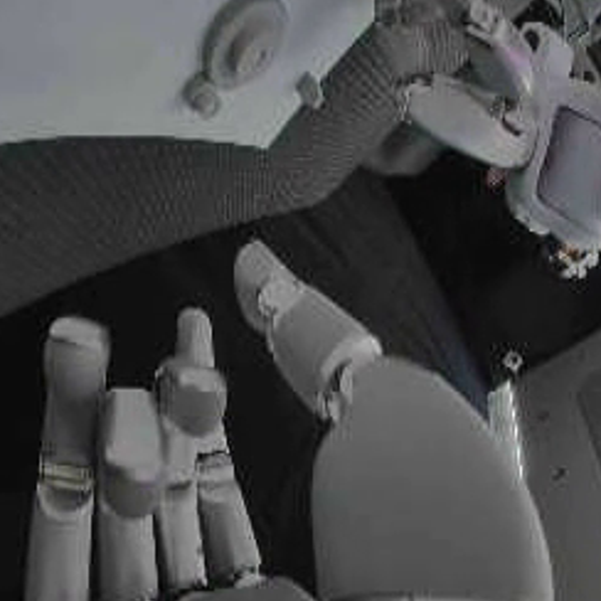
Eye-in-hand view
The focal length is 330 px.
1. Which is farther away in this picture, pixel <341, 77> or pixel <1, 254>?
pixel <341, 77>
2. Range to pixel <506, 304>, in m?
3.589
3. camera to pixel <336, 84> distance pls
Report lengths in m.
0.367
